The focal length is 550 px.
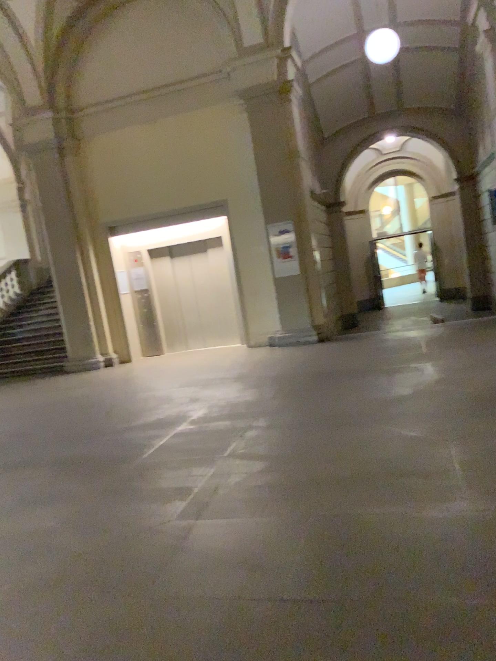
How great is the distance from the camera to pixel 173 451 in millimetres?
4371

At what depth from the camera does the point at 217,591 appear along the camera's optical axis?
7.62 ft

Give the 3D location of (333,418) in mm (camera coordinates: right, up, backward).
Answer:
(708, -755, -4602)

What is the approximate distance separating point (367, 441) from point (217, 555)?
5.38 ft

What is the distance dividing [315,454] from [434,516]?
1.22m

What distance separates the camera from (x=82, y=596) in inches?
96.3

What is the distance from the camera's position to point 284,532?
2.74m

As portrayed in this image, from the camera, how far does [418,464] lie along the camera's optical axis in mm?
3328

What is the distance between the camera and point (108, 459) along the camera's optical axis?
4398mm

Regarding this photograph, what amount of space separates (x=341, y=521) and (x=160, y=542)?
0.94 m

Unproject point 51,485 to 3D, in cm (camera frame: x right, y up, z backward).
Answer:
(-144, -114, -398)

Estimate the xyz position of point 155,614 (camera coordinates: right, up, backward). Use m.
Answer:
(-0.38, -1.17, -2.23)

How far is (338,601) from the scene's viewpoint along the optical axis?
2.13m

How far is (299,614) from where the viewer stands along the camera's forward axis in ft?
6.85

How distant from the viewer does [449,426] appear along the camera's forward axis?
3902 mm

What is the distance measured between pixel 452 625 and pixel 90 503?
2.38 m
